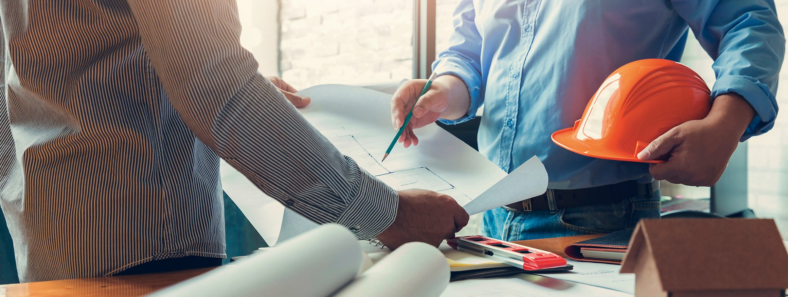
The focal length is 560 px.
how wide would u say the leather belt at (585, 196) is
In centimetres, please. Round it. Use a full sentence. To fit around the leather belt at (585, 196), the fingers should spread 3cm.
Okay, and how long is the green pencil at (408, 116)? In centimetres, please. Round it. Use a full sentence. Taking its longest dimension, the green pencil at (408, 116) measures about 19cm.
Say the depth of the green pencil at (408, 116). In centimetres, please. Round it. Use a full sentence. From the viewpoint of this photo, the green pencil at (408, 116) is 98cm away.
I'd like to know the distance between the blueprint at (399, 170) and the green pencil at (408, 116). In centimetres, please. Round it. Use a full sentence. The real-world distance between the blueprint at (399, 170) and the green pencil at (408, 116) is approximately 10cm.
what depth is the blueprint at (399, 170) at
In centimetres, please. Round it. Use a full sentence. The depth at the blueprint at (399, 170) is 99cm.
